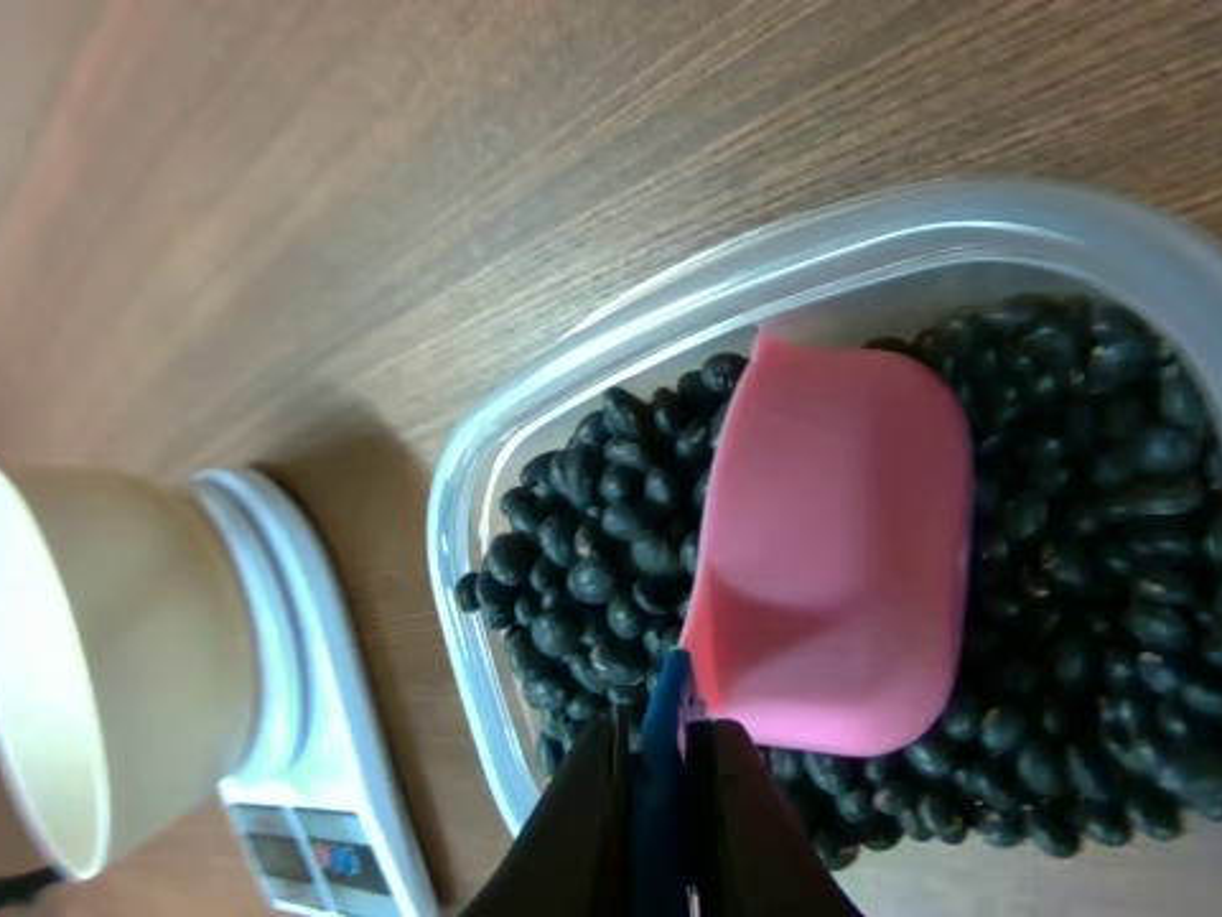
A gripper closing on the pink scoop needs an opening of about 43 mm.
Physically, the pink scoop is about 63 mm in length.
From the viewpoint of this photo, the scale is 362 mm away.
